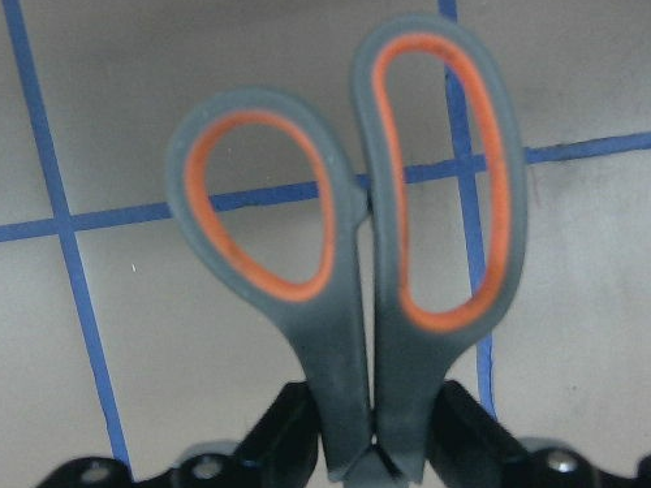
Q1. Depth reading at the spot at column 70, row 273?
A1. about 14.2 inches

Q2. Camera-to-spot at column 242, row 201 range?
A2. about 13.8 inches

Q3. Need depth of the spot at column 374, row 177 from the camera.
A3. about 5.3 inches

Q4. depth from camera for the spot at column 310, row 47
A4. about 13.4 inches

Q5. From the spot at column 310, row 47, how far is the spot at column 383, row 431?
A5. about 10.1 inches

